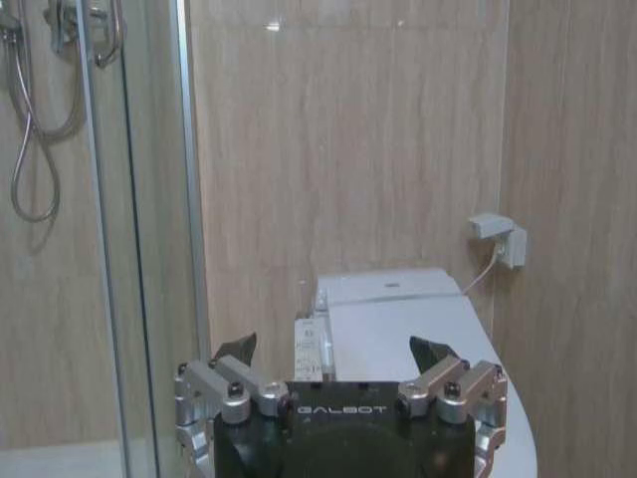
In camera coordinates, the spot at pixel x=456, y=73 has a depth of 107.2 cm.
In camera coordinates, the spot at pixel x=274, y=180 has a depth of 107.9 cm.
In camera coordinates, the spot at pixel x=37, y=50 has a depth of 96.9 cm.
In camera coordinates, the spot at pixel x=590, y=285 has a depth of 80.9 cm.
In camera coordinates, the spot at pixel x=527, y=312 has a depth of 104.5 cm.
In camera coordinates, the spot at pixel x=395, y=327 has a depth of 78.2 cm.
